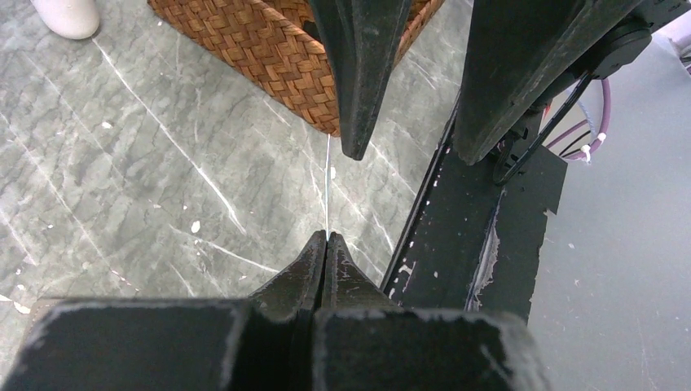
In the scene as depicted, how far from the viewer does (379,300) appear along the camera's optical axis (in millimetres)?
77

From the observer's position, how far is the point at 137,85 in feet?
0.841

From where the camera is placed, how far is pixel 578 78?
0.951ft

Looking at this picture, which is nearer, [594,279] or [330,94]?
[330,94]

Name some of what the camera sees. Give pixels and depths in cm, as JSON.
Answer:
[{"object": "table", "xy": [122, 163], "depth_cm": 23.5}, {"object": "tray", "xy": [261, 49], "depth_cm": 24.6}]

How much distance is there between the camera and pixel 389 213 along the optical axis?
11.11 inches

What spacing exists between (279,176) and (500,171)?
19.7cm

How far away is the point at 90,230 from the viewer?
216 mm

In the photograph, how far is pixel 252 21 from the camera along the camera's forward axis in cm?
23.1

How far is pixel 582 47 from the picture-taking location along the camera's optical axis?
0.094 m

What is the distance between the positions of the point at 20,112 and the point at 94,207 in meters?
0.082

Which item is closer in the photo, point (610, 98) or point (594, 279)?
point (594, 279)

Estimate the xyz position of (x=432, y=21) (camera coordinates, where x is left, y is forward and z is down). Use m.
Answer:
(-0.094, 0.373, -0.188)

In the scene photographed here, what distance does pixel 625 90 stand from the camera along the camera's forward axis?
0.437 m

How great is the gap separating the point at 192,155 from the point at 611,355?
37.6cm

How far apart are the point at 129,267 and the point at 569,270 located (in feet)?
1.145

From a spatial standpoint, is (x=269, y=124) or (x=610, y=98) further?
(x=610, y=98)

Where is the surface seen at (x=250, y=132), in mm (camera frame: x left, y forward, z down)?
(72, 270, -50)
